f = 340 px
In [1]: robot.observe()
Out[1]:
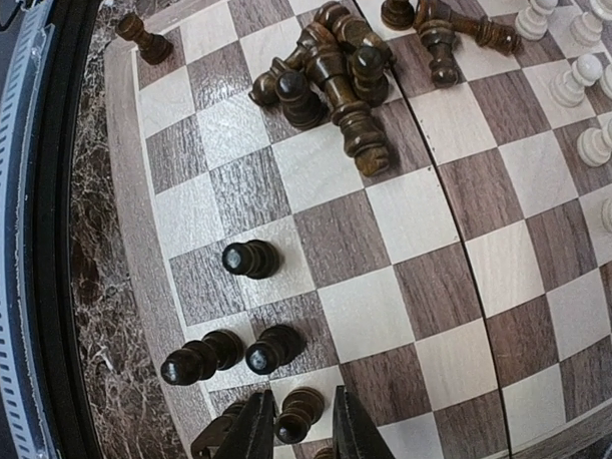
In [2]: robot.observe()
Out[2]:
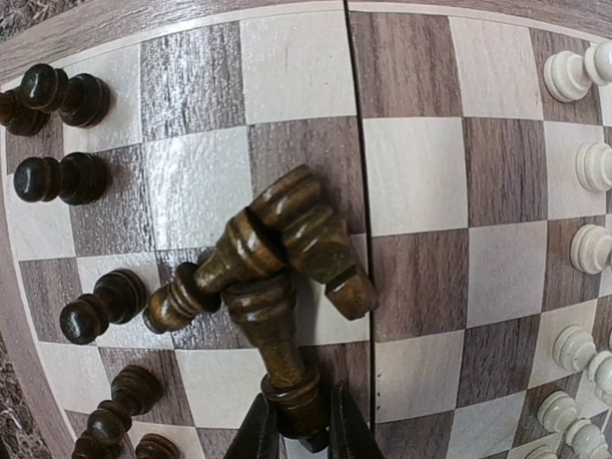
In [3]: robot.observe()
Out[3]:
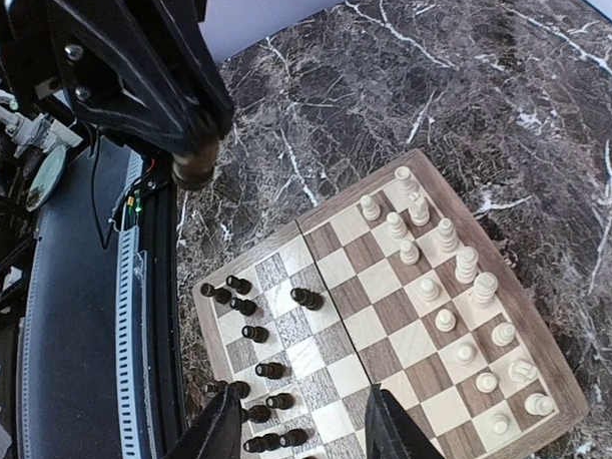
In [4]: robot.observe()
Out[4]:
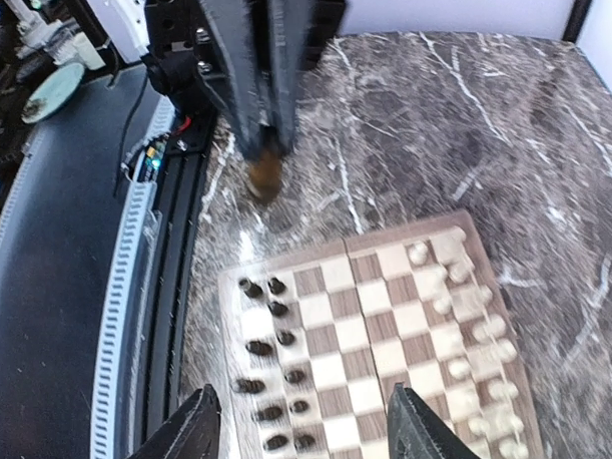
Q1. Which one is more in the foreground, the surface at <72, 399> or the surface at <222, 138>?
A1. surface at <72, 399>

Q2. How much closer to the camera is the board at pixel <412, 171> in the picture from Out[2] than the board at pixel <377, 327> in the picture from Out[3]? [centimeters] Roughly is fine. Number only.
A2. 18

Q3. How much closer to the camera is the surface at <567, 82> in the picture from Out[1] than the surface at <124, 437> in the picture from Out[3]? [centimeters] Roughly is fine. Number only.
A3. 24

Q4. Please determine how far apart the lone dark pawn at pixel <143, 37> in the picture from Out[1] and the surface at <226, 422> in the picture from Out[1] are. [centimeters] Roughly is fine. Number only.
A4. 18

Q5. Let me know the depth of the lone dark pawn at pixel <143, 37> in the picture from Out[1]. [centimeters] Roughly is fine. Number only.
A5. 14

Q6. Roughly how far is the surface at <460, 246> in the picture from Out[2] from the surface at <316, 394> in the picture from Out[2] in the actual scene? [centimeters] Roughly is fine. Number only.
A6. 6

